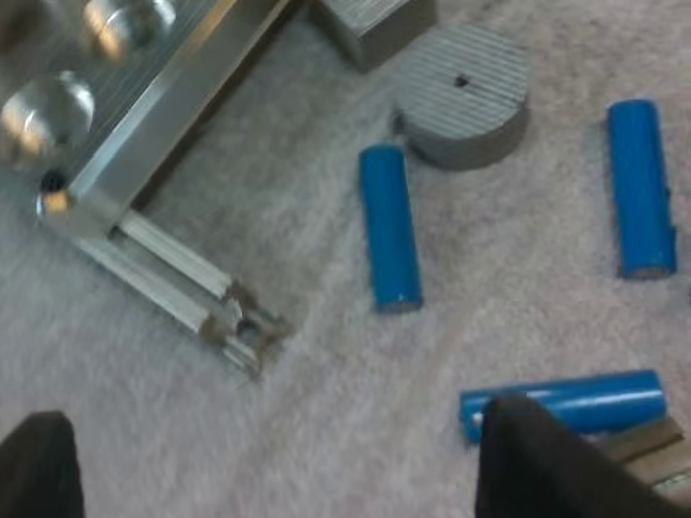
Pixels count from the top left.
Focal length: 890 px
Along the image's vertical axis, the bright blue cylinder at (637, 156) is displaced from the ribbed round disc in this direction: down.
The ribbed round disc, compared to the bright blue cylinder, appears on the left side in the image.
